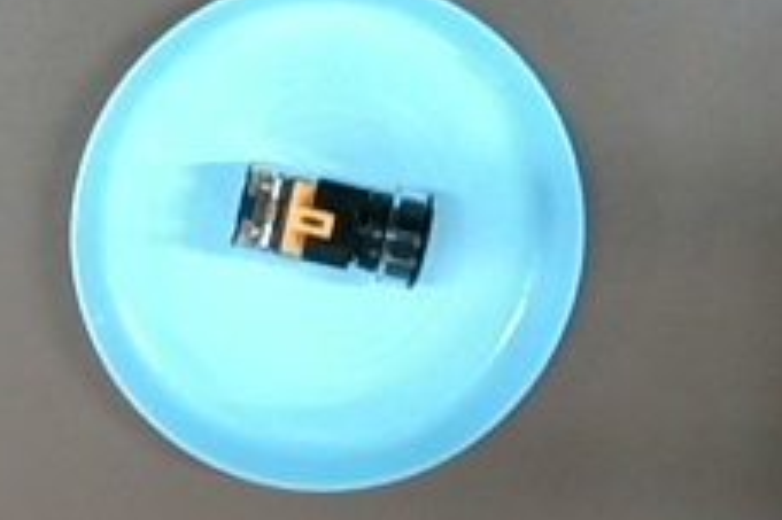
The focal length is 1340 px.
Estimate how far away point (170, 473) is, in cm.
51.8
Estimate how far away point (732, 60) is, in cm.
49.5
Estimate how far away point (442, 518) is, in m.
0.535
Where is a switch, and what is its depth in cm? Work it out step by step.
Pixel: (335, 222)
Endpoints: (238, 203), (424, 242)
Size in pixels = √((424 − 238)² + (242 − 203)²) = 190 px
Real size ≈ 6.5 cm
Depth = focal length × real size ÷ size in pixels = 1340 × 6.5 ÷ 190 = 45.8 cm
